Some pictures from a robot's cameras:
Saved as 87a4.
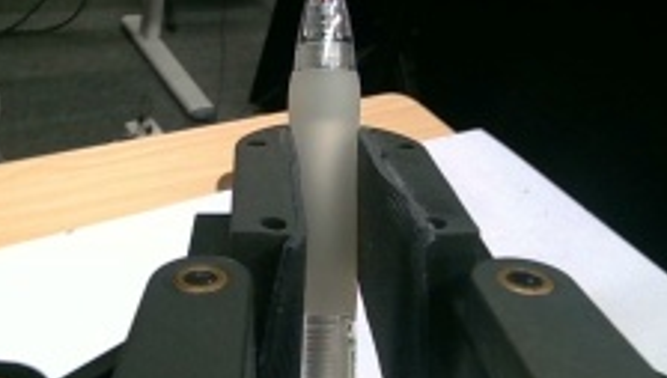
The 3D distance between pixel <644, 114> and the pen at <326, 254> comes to 963 millimeters.
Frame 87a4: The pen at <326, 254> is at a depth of 96 millimeters.
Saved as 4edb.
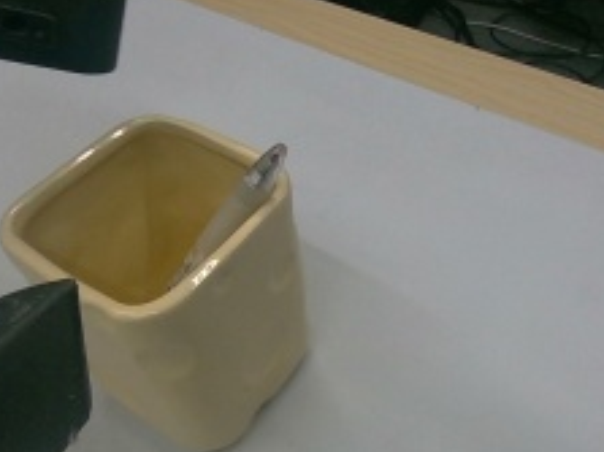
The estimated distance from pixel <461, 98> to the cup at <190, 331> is 334 millimeters.
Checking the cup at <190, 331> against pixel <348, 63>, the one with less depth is the cup at <190, 331>.
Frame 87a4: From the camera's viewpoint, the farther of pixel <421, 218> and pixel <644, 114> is pixel <644, 114>.
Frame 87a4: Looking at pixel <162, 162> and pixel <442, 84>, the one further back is pixel <442, 84>.
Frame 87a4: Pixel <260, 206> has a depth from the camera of 81 millimeters.
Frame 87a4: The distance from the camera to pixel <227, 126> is 554 millimeters.
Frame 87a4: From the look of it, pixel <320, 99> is 92 millimeters from the camera.
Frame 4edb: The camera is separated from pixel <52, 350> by 74 millimeters.
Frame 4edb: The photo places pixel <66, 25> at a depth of 158 millimeters.
